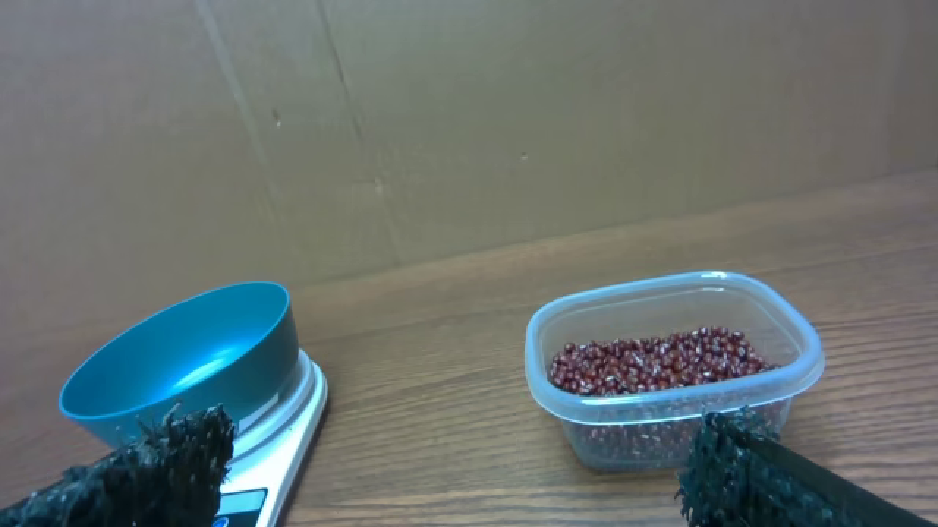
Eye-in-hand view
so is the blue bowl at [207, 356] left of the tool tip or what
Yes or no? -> Yes
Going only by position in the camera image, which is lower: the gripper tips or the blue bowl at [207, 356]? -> The gripper tips
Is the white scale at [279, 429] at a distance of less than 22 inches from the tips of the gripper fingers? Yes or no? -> Yes
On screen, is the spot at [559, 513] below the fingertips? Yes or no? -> Yes
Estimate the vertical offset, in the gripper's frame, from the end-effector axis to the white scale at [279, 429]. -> Down by 7.6 inches
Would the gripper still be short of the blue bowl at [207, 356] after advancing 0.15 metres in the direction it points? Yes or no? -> Yes
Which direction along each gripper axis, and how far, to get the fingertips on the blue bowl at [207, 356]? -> Left by 9.4 inches, down by 7.4 inches and forward by 11.2 inches
